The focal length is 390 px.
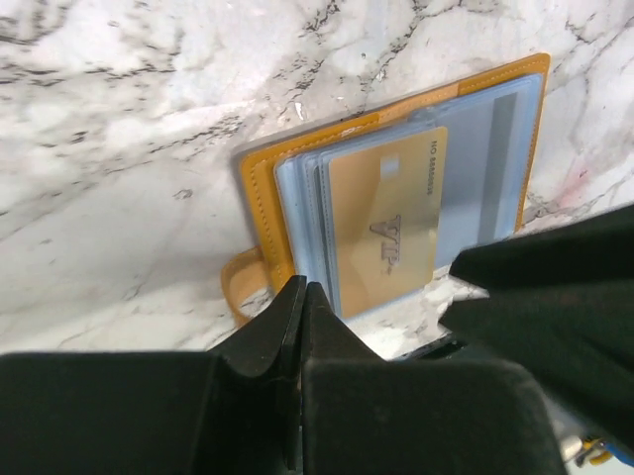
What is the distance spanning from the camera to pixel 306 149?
143mm

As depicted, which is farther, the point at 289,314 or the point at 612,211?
the point at 612,211

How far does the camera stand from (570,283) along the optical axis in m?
0.14

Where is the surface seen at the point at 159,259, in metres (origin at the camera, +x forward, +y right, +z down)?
(0.145, -0.060, 0.007)

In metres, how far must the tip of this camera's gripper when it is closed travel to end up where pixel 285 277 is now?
0.02

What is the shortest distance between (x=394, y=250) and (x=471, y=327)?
2.28 inches

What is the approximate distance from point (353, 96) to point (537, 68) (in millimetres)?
100

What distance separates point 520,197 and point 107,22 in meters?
0.21

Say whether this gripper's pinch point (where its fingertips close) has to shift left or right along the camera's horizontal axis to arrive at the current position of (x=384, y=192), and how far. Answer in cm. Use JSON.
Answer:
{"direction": "right", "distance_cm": 3.4}

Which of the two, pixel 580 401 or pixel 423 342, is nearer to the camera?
pixel 580 401

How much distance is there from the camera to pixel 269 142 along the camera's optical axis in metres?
0.14

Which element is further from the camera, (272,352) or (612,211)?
(612,211)

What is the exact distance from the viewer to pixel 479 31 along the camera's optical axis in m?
0.16

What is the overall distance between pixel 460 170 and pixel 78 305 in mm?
169

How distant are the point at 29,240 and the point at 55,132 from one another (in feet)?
0.12

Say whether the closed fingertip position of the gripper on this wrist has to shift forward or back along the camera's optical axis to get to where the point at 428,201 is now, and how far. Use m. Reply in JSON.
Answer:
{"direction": "forward", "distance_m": 0.029}

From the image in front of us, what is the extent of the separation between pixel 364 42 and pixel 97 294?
133 mm

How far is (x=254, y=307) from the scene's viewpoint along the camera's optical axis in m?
0.18

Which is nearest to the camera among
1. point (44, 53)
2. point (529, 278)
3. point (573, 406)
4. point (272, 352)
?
point (272, 352)

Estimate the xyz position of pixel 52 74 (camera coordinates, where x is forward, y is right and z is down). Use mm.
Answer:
(103, -72, -45)

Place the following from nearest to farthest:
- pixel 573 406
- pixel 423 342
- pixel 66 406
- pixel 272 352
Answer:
1. pixel 66 406
2. pixel 272 352
3. pixel 573 406
4. pixel 423 342

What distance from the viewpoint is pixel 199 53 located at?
0.12 meters

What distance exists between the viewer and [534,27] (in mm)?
174

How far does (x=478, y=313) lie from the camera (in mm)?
129

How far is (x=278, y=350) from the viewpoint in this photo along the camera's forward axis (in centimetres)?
8.0

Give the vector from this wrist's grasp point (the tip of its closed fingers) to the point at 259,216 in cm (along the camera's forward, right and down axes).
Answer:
(0.0, -1.7, -2.9)

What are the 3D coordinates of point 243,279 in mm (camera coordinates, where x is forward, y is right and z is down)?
(166, -33, 16)
